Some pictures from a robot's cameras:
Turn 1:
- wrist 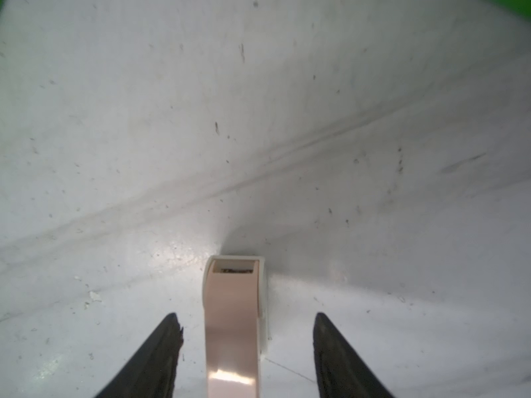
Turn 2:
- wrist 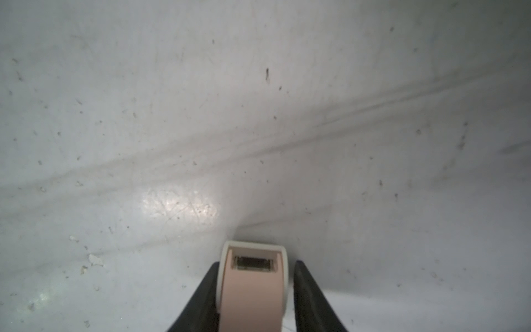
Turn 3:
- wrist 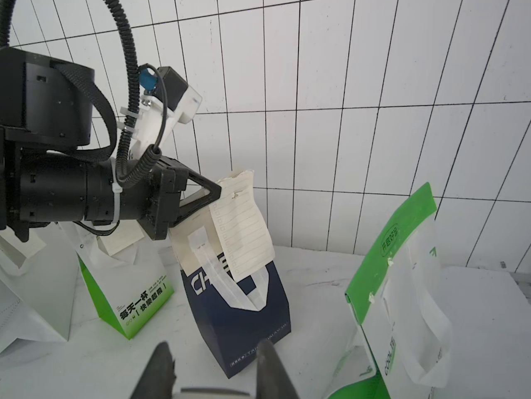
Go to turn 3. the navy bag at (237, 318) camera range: 0.39 m
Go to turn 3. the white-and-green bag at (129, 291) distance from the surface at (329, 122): 0.46 m
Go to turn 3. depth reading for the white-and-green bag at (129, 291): 0.45 m
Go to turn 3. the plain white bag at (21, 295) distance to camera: 0.38 m
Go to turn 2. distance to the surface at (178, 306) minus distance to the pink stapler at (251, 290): 0.04 m
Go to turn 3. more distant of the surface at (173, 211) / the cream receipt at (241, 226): The cream receipt at (241, 226)
